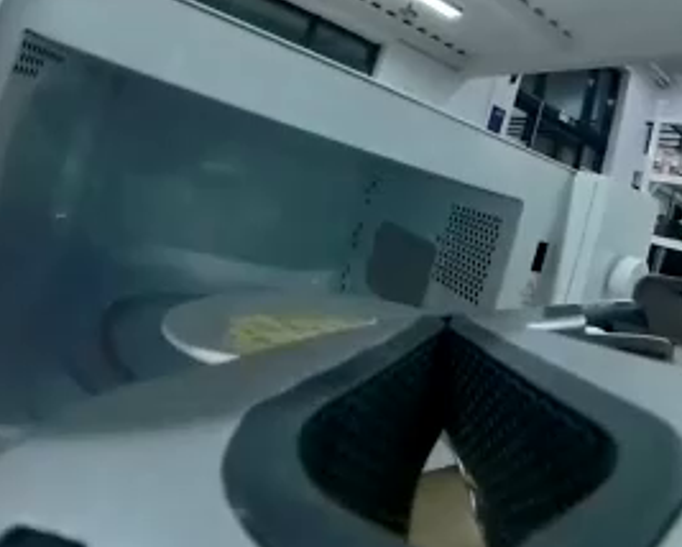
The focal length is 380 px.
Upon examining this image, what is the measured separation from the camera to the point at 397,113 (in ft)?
0.605

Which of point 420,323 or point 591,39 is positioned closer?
point 420,323

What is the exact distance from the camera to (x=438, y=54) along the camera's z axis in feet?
12.993

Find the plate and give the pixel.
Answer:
(254,323)

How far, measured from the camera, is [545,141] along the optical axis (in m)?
3.957

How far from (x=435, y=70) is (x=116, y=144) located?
183.19 inches

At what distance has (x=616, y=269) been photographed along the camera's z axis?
24.3 centimetres

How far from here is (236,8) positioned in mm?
3473

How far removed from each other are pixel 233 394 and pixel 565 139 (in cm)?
479.1

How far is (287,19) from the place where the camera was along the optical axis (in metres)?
3.669

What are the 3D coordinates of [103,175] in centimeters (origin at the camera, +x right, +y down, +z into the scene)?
(-23.9, -8.1, 36.8)

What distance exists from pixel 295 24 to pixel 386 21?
107.4 centimetres

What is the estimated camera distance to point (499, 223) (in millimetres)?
256

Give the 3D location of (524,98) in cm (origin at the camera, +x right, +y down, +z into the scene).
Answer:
(218.8, -203.9, 393.5)

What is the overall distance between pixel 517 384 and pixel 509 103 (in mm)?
4886

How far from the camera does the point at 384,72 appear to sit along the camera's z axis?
4030 mm

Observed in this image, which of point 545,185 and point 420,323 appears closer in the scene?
point 420,323

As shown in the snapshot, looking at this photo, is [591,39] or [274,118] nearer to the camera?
[274,118]
